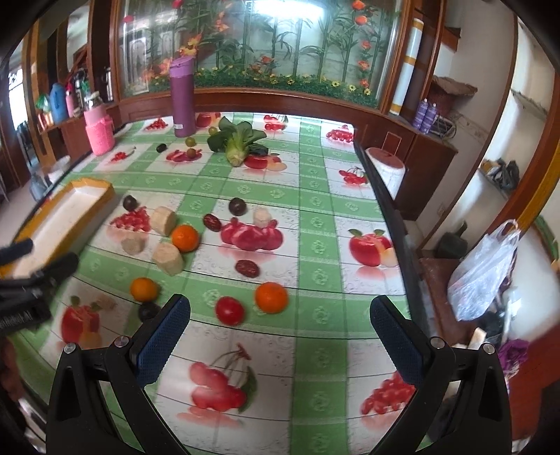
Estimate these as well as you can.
At what distance from the camera does the spot at pixel (450, 322) appear? Answer in inches. Tell me briefly.
About 23.8 inches.
I want to know how far the spot at pixel (140, 296) is from the camera. Answer in inches. Tell me briefly.
7.6 inches, roughly.
Along the viewing direction, how far away is the spot at pixel (295, 192)? Answer in inches. Tell me briefly.
14.8 inches or so.
